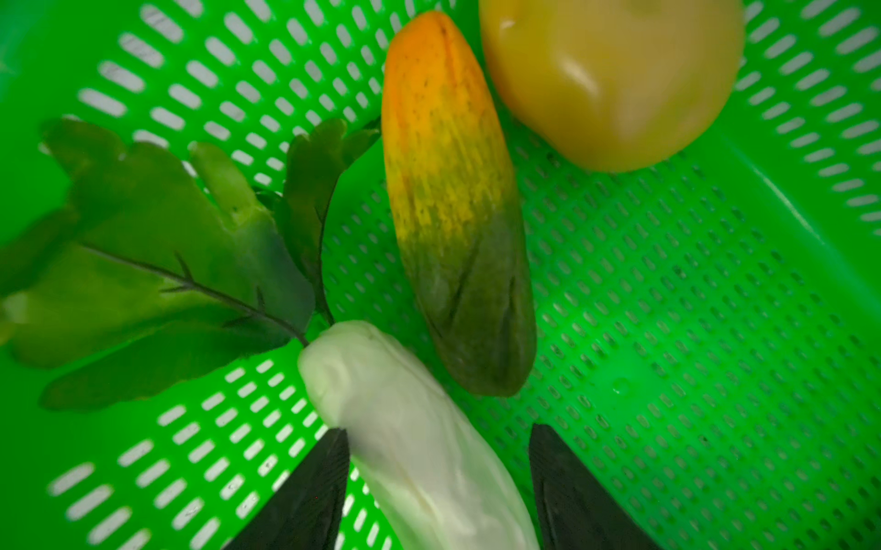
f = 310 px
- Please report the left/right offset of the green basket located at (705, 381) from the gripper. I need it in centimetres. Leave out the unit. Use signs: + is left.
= -12.4
